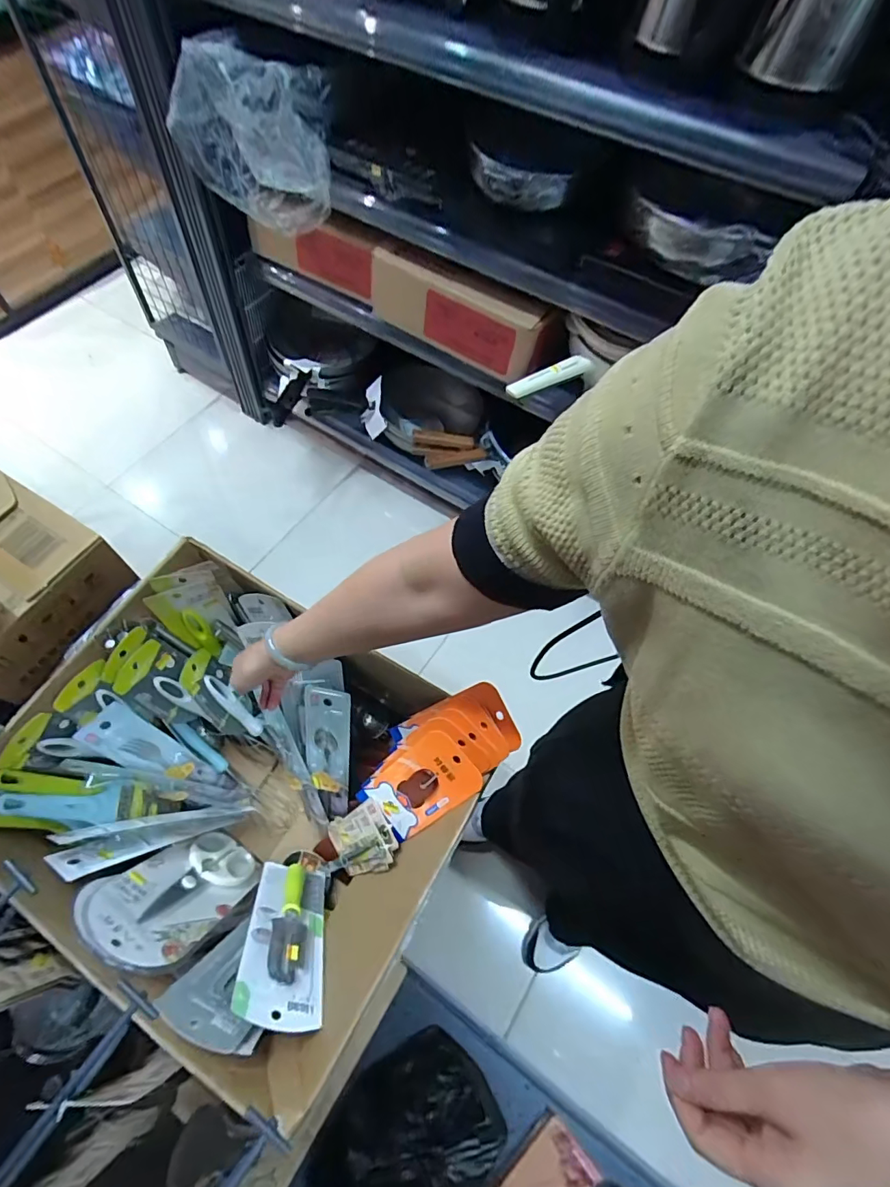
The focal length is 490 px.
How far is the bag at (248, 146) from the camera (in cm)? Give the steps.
Edges: (186, 39), (317, 226)
True size across the line of sight ≈ 49.2 cm
Apparent size = √((317 - 186)² + (226 - 39)²) = 228 px
Distance from the camera = focal length × true size / apparent size = 490 × 49.2 / 228 = 105.7 cm
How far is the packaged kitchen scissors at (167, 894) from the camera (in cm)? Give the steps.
Edges: (84, 944), (261, 864)
True size across the line of sight ≈ 23.9 cm
Apparent size = √((261 - 84)² + (944 - 864)²) = 194 px
Distance from the camera = focal length × true size / apparent size = 490 × 23.9 / 194 = 60.4 cm
